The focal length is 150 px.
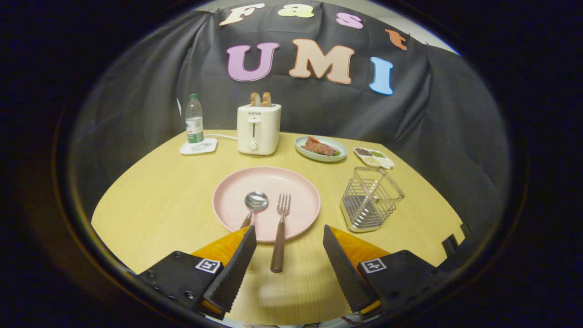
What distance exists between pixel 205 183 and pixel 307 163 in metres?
0.293

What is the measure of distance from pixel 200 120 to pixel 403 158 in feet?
3.844

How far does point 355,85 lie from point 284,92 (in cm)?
41.1

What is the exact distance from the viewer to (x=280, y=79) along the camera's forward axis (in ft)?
2.145

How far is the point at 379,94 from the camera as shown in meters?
0.684

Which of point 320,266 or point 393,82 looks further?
point 393,82

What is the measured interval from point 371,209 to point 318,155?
282 millimetres

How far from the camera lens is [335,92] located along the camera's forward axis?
2.302ft

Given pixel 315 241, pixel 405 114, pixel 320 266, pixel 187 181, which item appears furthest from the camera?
pixel 405 114

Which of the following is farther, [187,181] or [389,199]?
[187,181]

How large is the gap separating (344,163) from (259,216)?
14.20 inches

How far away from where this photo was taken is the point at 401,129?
0.766 meters

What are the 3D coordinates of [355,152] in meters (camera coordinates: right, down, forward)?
(0.250, -0.082, 0.570)

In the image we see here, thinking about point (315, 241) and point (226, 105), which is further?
point (226, 105)

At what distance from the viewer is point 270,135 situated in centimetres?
41.9

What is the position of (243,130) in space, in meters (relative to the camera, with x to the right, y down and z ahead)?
(-0.147, -0.132, 0.402)

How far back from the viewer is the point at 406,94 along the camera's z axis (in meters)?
0.625

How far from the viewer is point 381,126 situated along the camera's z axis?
2.583 ft

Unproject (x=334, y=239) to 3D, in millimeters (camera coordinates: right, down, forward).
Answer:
(34, 68, 112)

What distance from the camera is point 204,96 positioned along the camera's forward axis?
2.119 feet

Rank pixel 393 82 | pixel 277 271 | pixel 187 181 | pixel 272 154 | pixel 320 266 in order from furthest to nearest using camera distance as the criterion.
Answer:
pixel 393 82, pixel 272 154, pixel 187 181, pixel 320 266, pixel 277 271

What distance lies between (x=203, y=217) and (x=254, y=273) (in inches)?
5.76

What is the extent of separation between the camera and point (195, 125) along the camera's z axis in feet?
1.264
